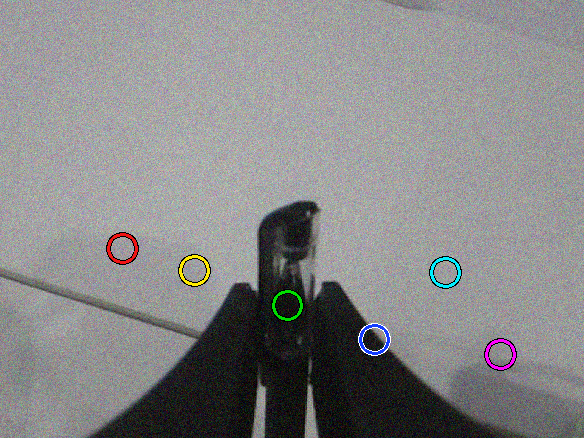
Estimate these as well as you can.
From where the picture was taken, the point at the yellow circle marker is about 36.9 centimeters away.
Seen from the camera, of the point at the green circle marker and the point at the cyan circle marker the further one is the point at the cyan circle marker.
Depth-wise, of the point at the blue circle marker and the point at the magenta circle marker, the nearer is the point at the blue circle marker.
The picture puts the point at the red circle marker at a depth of 37.0 centimeters.
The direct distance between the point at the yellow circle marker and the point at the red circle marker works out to 5.4 centimeters.
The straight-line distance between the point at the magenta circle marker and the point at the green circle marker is 31.4 centimeters.
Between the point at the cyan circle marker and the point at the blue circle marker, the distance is 34.0 centimeters.
